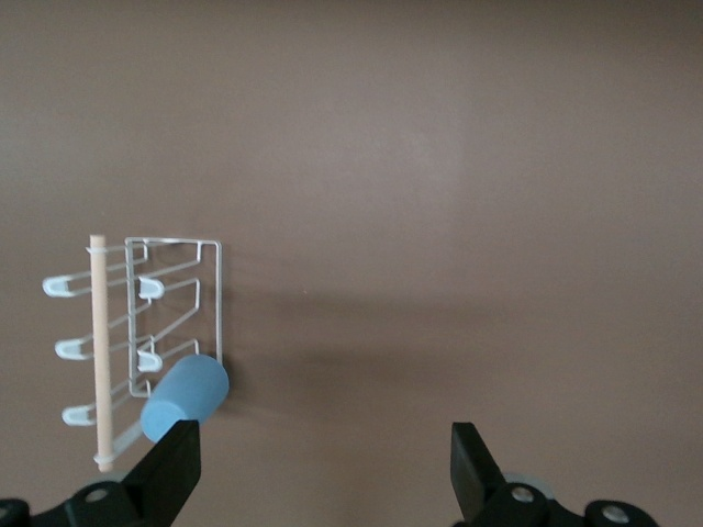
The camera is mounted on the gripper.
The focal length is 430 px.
How far is the bench at pixel [461, 165] away from the rack at pixel [177, 318] (inches)? Round it.
=> about 18 in
which of the cup at pixel [186, 396] and the rack at pixel [177, 318] does the camera see from farther away
=> the rack
How far away does the bench at pixel [461, 165] sit from the point where this was shot (inches)? Round it.
=> about 22 in
Which has the larger depth value, the spot at pixel [548, 132] or the spot at pixel [342, 502]?
=> the spot at pixel [342, 502]
In this picture, how far from the camera is the spot at pixel [241, 426] (inches)? Round it.
=> about 24 in
Let me know the depth of the spot at pixel [367, 346]. Report lengths in inches. Round it.
=> about 23 in
